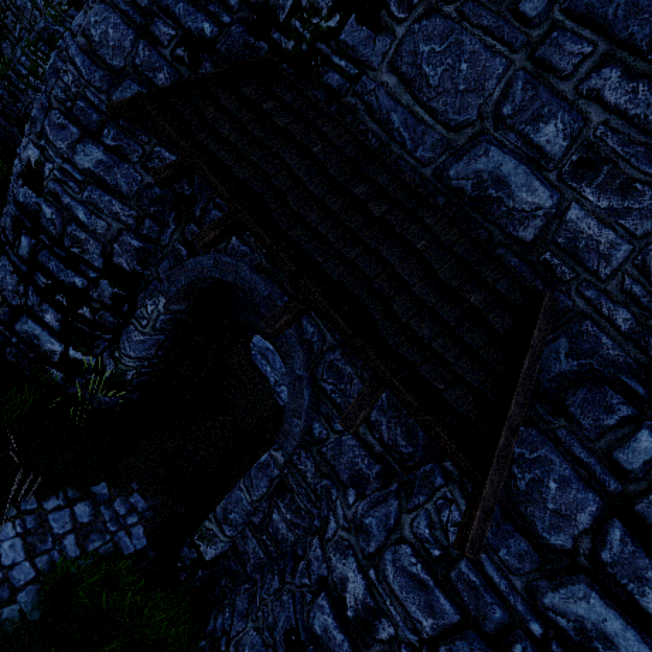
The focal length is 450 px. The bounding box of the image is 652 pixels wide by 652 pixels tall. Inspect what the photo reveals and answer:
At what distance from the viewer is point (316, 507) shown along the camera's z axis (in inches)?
223

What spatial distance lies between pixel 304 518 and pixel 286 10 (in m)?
6.30

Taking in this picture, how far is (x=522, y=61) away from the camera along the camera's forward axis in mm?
4164

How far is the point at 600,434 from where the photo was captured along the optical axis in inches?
148

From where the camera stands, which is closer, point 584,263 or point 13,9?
point 584,263

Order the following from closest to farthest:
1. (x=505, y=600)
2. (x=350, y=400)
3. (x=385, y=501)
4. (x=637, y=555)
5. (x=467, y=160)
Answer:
(x=637, y=555) < (x=505, y=600) < (x=467, y=160) < (x=385, y=501) < (x=350, y=400)

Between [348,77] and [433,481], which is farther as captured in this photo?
[348,77]

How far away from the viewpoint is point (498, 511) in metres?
4.05

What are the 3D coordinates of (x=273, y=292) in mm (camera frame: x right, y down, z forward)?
(-677, -426, 5785)

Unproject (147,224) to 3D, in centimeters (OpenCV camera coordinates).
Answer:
(-276, -156, 694)

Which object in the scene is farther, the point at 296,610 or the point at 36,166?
the point at 36,166

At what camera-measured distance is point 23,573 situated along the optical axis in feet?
18.6

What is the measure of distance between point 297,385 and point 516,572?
2972mm

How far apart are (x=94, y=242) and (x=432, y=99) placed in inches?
208

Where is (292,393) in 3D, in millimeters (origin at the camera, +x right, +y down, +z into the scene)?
(-434, 861, 5666)

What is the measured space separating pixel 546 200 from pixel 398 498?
3.27m

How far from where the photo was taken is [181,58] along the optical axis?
5.99m

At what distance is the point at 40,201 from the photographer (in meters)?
6.84

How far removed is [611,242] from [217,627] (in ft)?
21.7

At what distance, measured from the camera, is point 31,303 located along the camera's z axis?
7323mm

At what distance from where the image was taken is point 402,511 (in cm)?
460

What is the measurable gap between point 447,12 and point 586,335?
337cm

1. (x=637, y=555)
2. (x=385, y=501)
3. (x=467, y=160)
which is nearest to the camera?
(x=637, y=555)
